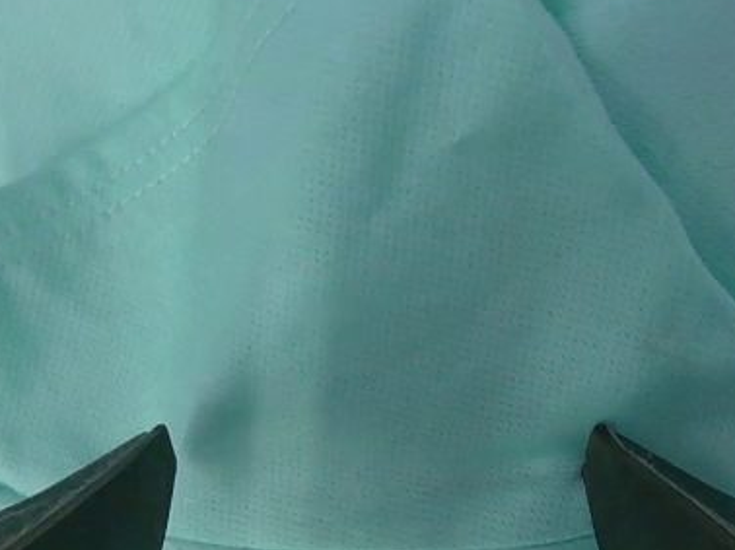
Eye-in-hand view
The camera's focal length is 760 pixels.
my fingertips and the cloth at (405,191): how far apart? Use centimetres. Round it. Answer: 5
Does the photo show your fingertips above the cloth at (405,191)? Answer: no
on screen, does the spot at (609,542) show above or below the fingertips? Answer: below
